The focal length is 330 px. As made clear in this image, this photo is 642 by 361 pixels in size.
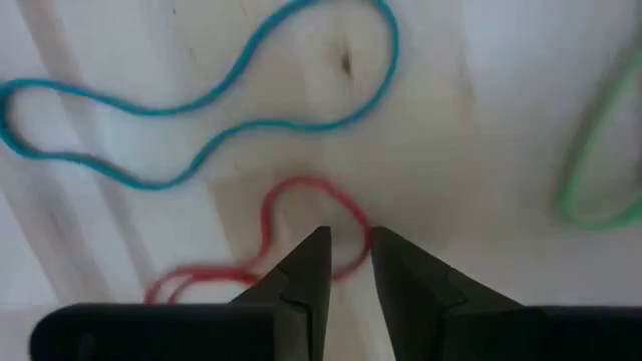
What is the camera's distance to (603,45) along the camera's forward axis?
0.085 meters

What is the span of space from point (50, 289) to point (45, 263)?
0.013 metres

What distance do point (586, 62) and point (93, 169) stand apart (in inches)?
6.36

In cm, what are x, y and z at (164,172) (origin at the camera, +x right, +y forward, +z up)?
(-5.6, 11.5, 0.4)

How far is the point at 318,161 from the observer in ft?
0.346

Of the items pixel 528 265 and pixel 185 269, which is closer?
pixel 528 265

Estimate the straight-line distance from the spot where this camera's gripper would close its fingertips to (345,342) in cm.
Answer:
4.5

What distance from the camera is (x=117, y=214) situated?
0.123 m

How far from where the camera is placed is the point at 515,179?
3.85 inches

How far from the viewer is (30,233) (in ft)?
0.435

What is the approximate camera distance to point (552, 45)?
0.087 metres

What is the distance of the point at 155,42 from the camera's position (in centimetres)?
10.3

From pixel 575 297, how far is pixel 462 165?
59 mm

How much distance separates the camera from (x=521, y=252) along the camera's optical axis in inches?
4.09

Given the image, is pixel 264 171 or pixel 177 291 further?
pixel 177 291

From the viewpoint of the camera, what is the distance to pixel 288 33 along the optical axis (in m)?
0.096

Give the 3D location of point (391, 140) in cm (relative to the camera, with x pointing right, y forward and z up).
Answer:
(2.2, 10.0, 1.3)

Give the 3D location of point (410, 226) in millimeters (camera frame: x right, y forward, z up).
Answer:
(29, 107, -14)

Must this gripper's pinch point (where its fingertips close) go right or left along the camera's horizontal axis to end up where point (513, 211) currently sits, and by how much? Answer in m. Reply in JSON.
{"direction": "right", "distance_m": 0.049}

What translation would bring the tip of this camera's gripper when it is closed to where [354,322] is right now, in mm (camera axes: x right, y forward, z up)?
(2, 12, -34)

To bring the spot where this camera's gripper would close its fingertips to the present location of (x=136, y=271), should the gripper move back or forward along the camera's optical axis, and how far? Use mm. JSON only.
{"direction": "forward", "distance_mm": 21}

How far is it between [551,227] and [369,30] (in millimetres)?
82

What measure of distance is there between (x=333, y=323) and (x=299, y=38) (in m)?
0.100

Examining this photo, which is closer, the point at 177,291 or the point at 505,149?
the point at 505,149

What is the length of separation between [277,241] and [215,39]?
0.069 m
